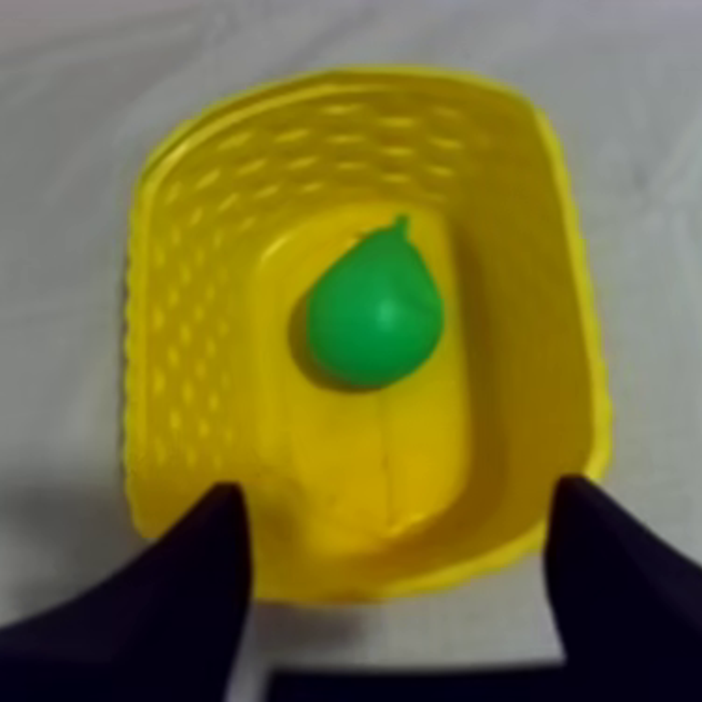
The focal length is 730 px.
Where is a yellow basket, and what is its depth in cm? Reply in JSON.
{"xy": [396, 477], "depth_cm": 37.8}
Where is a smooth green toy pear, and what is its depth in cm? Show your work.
Pixel: (374, 301)
Edges: (309, 342), (433, 281)
Size in the image = √((433 - 309)² + (342 - 281)²) = 138 px
Actual size ≈ 6.7 cm
Distance from the camera = focal length · actual size / size in the image = 730 · 6.7 / 138 = 35.4 cm
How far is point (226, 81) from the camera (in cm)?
46.8
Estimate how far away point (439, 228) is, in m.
0.415
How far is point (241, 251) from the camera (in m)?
0.409
